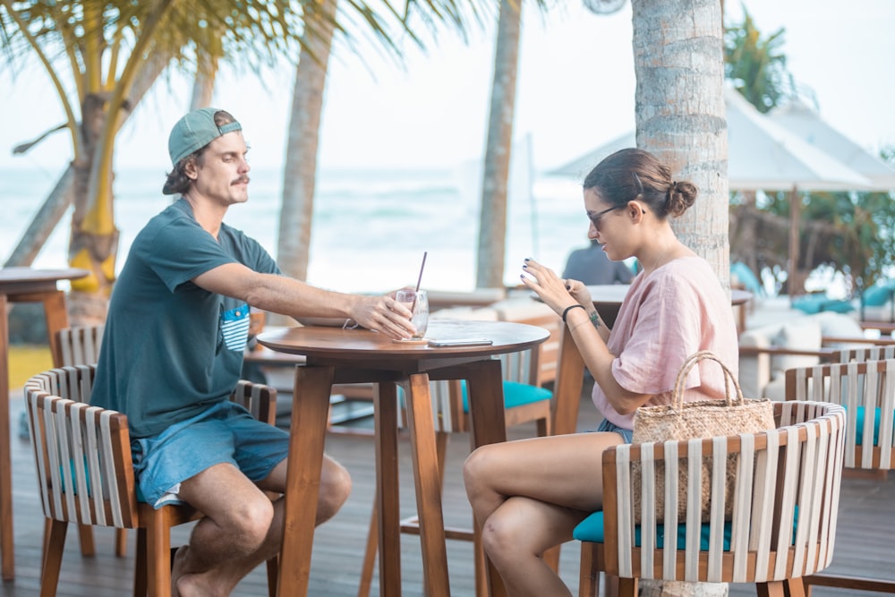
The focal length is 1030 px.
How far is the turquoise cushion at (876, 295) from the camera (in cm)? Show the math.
Edge pixels: (861, 299), (894, 291)
True size ≈ 35.1 cm
Size in pixels = √((894 − 861)² + (299 − 291)²) = 34 px
Depth = focal length × true size / size in pixels = 1030 × 35.1 / 34 = 1063.3 cm
